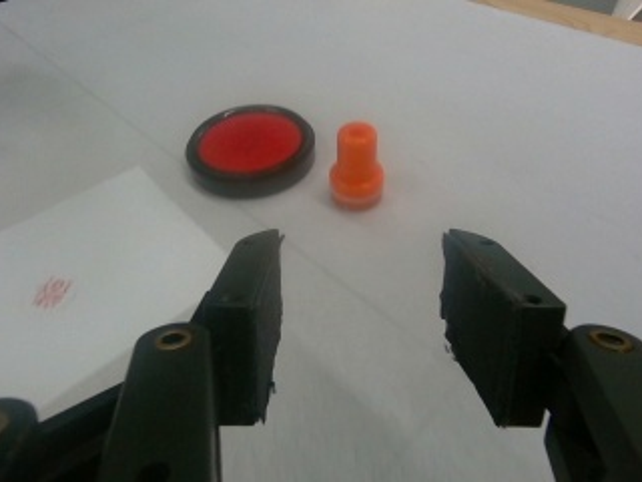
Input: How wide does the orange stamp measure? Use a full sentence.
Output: The orange stamp is approximately 2cm in width.
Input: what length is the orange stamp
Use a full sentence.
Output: In the real world, the longest dimension of the orange stamp is about 4cm.
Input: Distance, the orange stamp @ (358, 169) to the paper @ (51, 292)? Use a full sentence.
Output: Going straight from the orange stamp to the paper covers 15cm.
